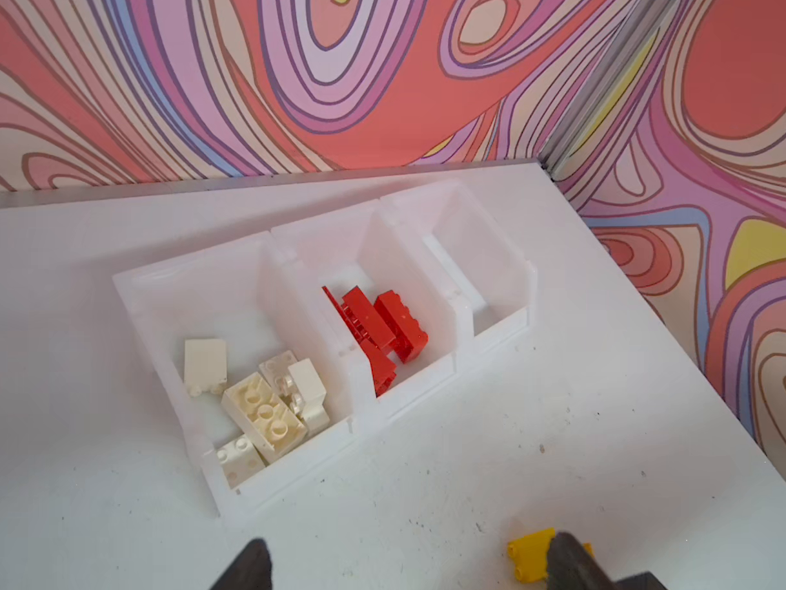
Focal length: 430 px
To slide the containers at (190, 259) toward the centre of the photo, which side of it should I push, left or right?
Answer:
left
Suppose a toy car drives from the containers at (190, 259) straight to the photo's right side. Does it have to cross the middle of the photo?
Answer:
yes
